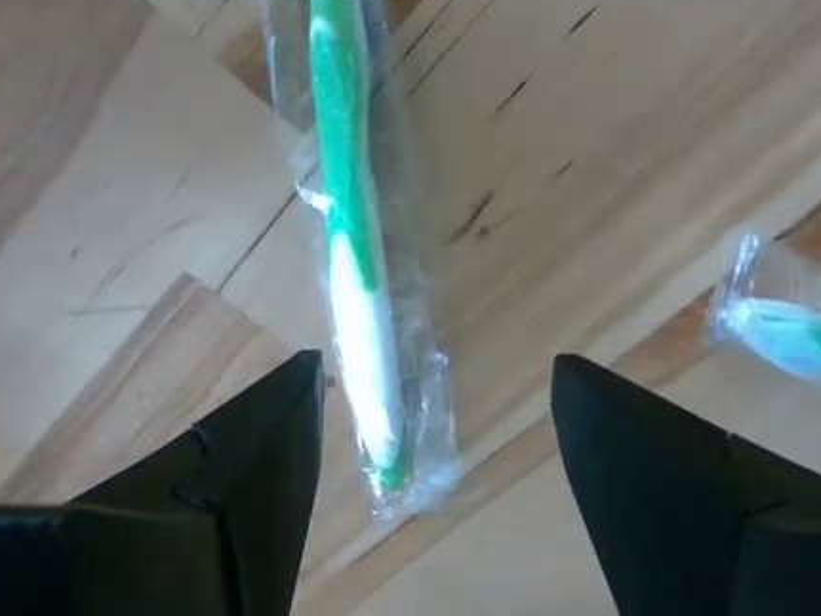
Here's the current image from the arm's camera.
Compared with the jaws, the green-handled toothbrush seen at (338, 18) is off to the left.
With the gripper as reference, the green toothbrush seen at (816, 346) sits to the right.
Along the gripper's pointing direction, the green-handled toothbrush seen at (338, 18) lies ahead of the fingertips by 1.7 cm.
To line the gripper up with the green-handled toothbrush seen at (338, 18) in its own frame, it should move 1.7 cm left and 6.1 cm up.
